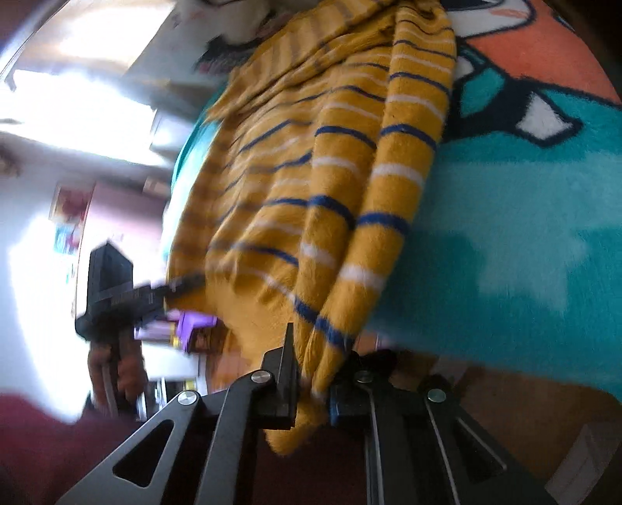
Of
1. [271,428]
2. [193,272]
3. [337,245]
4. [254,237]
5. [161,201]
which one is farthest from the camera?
[161,201]

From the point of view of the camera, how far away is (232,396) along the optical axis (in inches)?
2.59

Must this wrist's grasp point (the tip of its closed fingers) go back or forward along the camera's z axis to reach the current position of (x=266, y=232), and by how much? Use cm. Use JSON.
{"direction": "forward", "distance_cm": 5.2}

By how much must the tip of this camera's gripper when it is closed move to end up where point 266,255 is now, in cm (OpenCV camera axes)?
(-3.2, -4.5, 5.0)

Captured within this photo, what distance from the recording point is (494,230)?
0.082 metres

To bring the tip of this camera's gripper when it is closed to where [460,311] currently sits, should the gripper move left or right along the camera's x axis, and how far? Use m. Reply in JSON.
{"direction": "right", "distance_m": 0.069}

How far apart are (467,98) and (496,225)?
82 mm

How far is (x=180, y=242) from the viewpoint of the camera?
27.6 cm

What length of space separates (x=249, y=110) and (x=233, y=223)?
0.645ft

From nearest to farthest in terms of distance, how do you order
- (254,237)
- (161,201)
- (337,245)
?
(337,245), (254,237), (161,201)

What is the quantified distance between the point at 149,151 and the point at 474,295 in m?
1.483

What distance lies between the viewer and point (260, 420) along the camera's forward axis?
0.064 metres

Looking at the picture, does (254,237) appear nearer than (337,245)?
No

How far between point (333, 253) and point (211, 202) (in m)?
0.259

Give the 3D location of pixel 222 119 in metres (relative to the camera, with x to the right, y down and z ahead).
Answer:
(-0.139, -0.241, 0.318)

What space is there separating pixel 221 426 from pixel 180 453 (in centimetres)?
1.5

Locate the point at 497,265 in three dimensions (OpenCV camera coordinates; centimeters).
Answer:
(8.2, 0.0, 8.0)

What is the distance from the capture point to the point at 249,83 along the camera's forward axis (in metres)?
0.295

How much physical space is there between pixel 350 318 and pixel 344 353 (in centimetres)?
1.3

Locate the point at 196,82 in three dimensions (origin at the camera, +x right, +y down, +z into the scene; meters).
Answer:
(-0.306, -0.505, 0.457)

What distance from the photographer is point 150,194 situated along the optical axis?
149.3cm

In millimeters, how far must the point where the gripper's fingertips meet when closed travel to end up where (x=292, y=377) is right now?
49

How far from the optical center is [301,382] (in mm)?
84

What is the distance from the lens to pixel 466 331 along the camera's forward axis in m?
0.090

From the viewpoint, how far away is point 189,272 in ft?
0.901

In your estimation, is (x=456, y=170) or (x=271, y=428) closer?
(x=271, y=428)

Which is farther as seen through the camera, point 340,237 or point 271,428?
point 340,237
